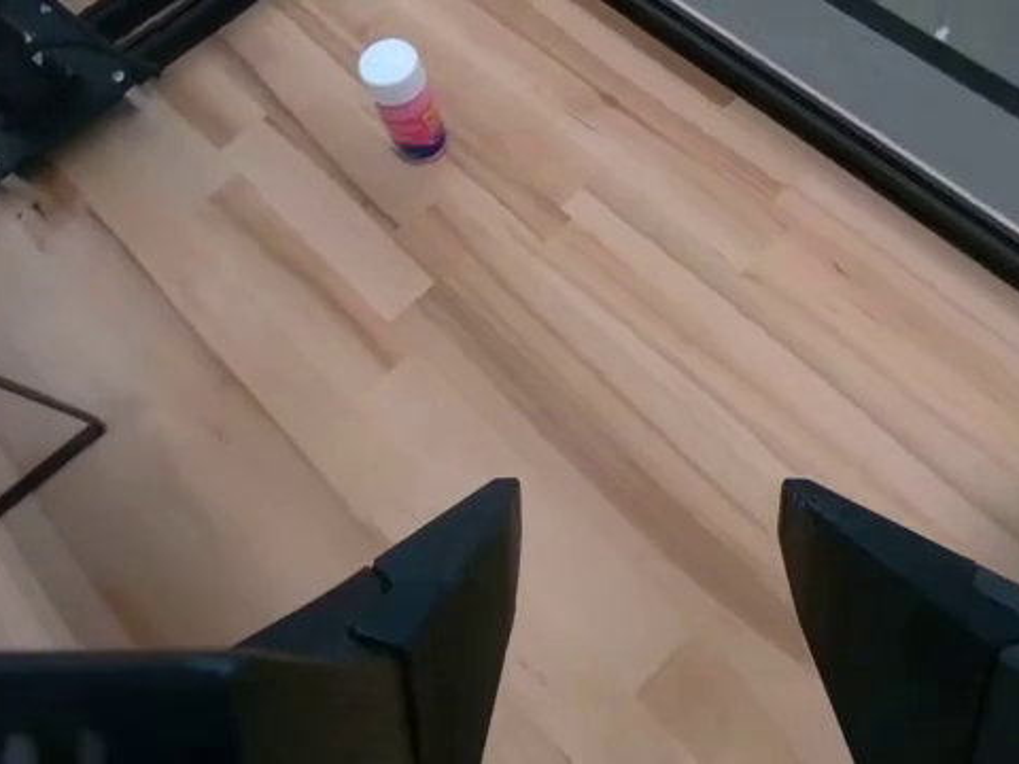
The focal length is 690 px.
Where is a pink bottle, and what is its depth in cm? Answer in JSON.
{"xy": [393, 77], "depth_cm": 42.6}
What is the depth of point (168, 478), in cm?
42.6
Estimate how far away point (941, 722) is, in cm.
6.7
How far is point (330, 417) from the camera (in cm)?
43.4
